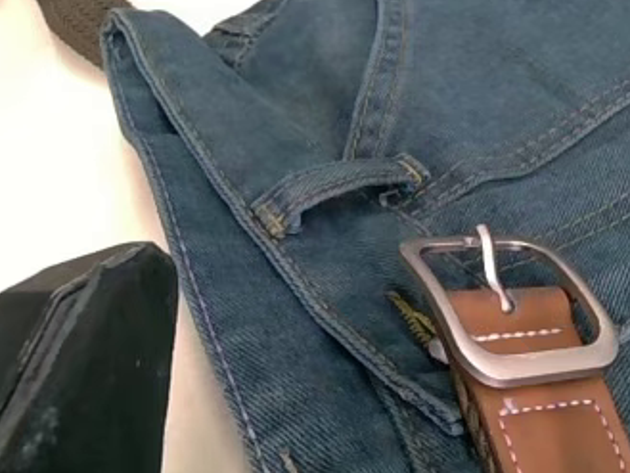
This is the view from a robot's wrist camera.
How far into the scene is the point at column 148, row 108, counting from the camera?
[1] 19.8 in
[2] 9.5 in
[2]
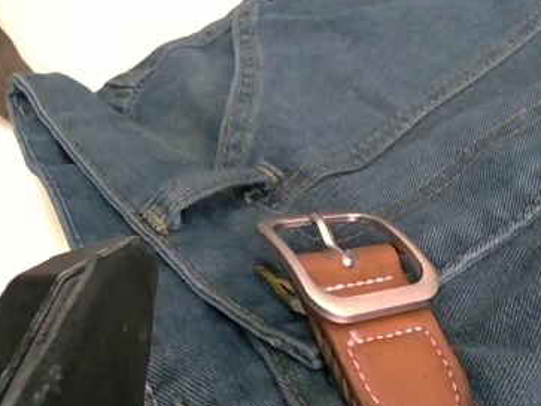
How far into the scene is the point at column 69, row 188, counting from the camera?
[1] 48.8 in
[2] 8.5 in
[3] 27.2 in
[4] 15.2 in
[2]
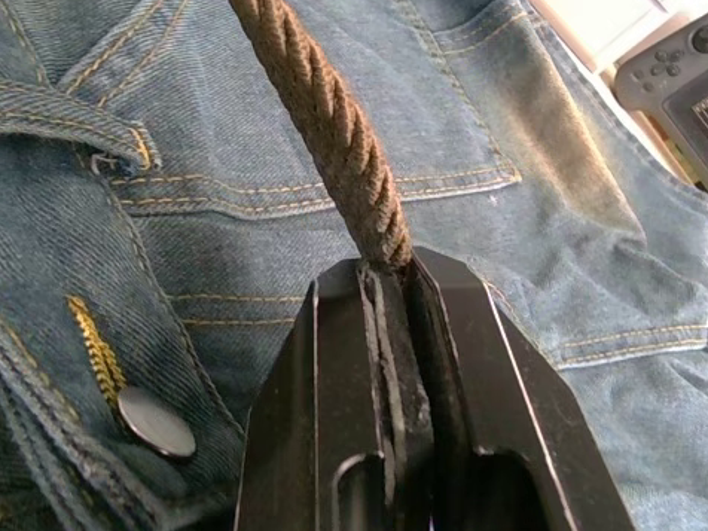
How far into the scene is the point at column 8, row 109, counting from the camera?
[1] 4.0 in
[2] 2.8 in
[1]
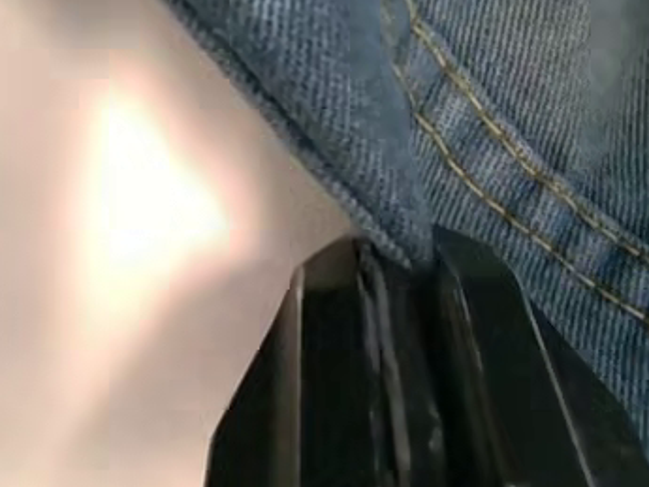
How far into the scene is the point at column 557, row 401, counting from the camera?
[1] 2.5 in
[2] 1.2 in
[1]
